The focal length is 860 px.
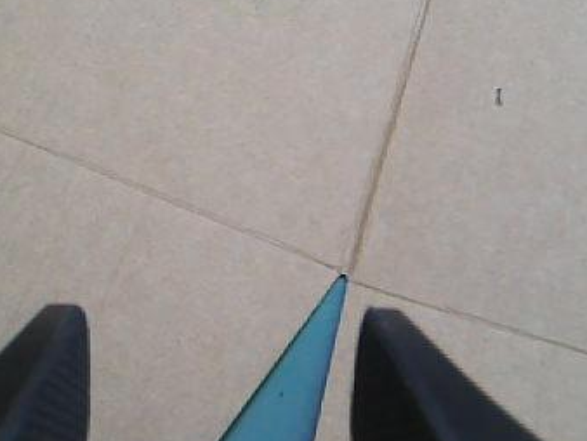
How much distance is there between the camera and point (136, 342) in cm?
25.7

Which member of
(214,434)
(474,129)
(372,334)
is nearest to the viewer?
(372,334)

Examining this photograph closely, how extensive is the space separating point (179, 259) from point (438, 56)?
0.13 meters

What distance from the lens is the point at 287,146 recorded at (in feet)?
0.98

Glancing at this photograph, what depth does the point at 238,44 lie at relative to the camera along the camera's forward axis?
316 millimetres

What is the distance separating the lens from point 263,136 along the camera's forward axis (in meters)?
0.30

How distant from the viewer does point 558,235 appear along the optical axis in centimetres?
29.3

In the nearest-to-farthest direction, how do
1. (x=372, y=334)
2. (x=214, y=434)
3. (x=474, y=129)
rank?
(x=372, y=334), (x=214, y=434), (x=474, y=129)

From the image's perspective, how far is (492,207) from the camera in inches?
11.62

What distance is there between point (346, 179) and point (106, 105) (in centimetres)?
8.6

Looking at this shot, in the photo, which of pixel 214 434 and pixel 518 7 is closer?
pixel 214 434

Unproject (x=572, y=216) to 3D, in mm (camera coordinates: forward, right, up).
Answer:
(297, 92, 2)

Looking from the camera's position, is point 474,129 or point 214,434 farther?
point 474,129

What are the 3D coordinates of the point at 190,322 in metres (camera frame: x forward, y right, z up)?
(0.263, -0.032, -0.031)

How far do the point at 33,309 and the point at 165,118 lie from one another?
80mm

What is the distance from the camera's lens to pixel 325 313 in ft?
0.89

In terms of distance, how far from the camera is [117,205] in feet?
0.90

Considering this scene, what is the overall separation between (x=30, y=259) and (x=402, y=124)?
0.450 ft

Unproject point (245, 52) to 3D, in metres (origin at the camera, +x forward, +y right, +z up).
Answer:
(0.315, -0.018, 0.062)

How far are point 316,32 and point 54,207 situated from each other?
0.12m

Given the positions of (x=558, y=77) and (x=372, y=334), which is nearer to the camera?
(x=372, y=334)

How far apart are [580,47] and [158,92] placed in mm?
161

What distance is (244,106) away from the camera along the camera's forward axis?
11.97 inches
